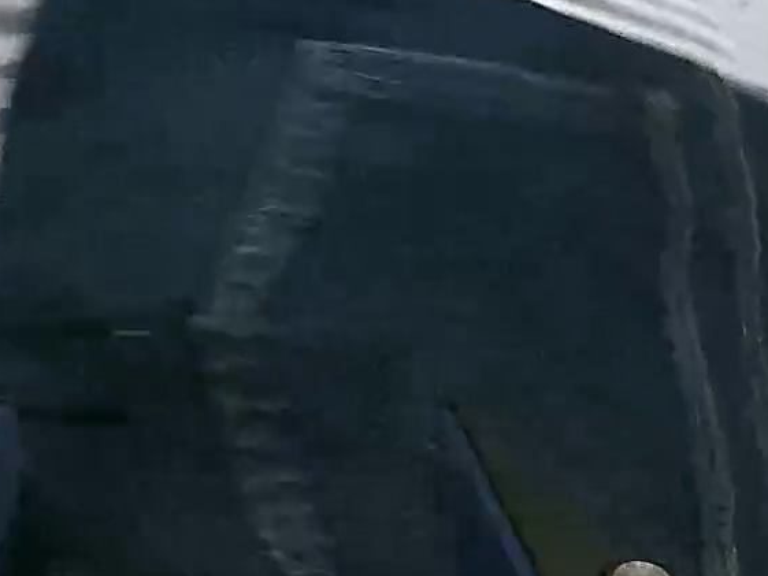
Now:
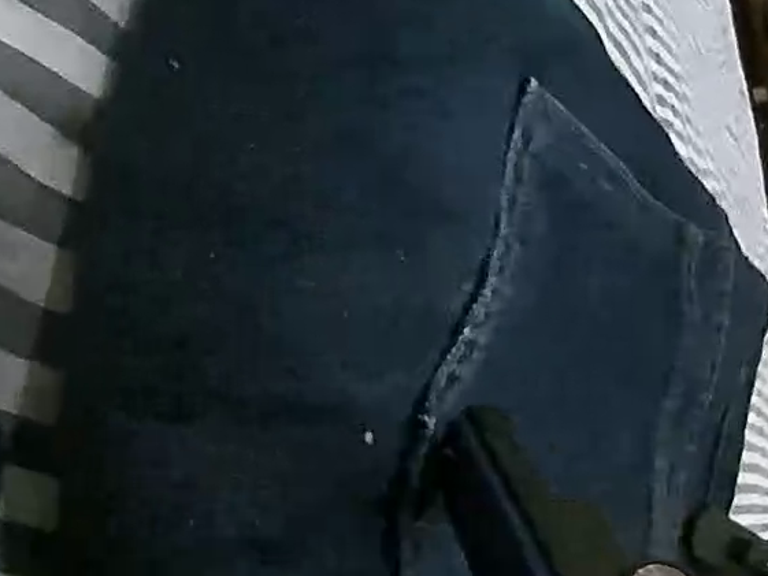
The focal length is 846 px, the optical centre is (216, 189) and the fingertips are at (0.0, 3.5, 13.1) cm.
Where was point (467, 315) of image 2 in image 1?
[241, 236]
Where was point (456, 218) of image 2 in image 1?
[193, 171]
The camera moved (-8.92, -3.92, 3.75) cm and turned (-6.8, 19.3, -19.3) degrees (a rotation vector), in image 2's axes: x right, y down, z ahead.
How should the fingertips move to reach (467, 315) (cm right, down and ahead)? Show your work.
In image 1: (241, 236)
Lens distortion: small
Without the rotation = (241, 236) rotated by (6.8, -19.3, 19.3) degrees = (-48, 92)
Disparity in x = -48 - 467 = -515 px
Pixels from centre = -48 - 216 = -264 px
Depth = (focal length * move right - pixels from centre * move ahead) / disparity = (846 * (-8.92) - (-264) * 3.75) / (-515) = (-7546.32 - (-990)) / (-515) = -6556.32 / (-515) = 12.7 cm
Right of the camera ≈ 3.9 cm
Down from the camera ≈ 2.0 cm
Offset = (right, down, depth) - fingertips = (3.9, 2.0, 12.7) - (0.0, 3.5, 13.1) = (3.9, -1.5, -0.4) cm
Between the fingers? maybe
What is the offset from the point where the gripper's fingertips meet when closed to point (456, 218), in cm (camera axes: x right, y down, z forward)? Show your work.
In image 1: (193, 171)
Lens distortion: small
Without the rotation = (193, 171) rotated by (6.8, -19.3, 19.3) degrees = (-77, 8)
Disparity in x = -77 - 456 = -533 px
Pixels from centre = -77 - 216 = -293 px
Depth = (focal length * move right - pixels from centre * move ahead) / disparity = (846 * (-8.92) - (-293) * 3.75) / (-533) = (-7546.32 - (-1098.75)) / (-533) = -6447.57 / (-533) = 12.1 cm
Right of the camera = (x - centre x) * depth / focal length = (456 - 216) * 12.1 / 846 = 3.4 cm
Down from the camera = (y - centre y) * depth / focal length = (218 - 189) * 12.1 / 846 = 0.4 cm
Offset = (right, down, depth) - fingertips = (3.4, 0.4, 12.1) - (0.0, 3.5, 13.1) = (3.4, -3.1, -1.0) cm
Between the fingers? no
